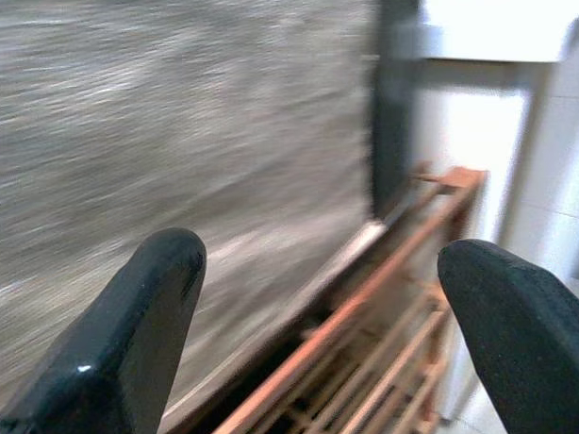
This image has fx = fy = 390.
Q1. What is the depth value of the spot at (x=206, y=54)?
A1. Approximately 0.160 m.

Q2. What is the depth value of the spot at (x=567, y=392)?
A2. Approximately 0.060 m.

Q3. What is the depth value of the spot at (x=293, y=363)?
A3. Approximately 0.273 m.

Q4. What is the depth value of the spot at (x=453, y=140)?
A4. Approximately 0.476 m.

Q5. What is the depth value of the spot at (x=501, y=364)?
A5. Approximately 0.075 m.

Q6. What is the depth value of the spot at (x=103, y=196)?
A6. Approximately 0.148 m.

